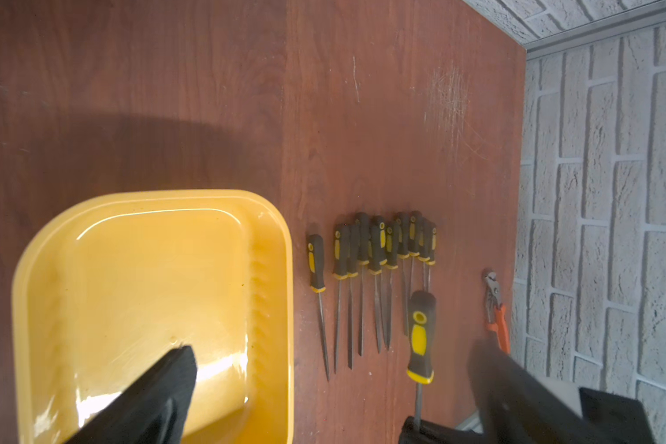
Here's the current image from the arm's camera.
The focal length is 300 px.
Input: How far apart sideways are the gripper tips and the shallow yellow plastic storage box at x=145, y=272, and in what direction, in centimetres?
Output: Left 15.6 centimetres.
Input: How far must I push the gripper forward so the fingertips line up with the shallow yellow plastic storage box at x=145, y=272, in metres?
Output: Approximately 0.124 metres.
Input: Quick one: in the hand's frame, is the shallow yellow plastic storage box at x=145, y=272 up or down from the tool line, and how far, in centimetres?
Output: Down 8.1 centimetres.
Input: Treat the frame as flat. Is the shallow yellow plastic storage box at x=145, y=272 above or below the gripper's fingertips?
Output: Above.
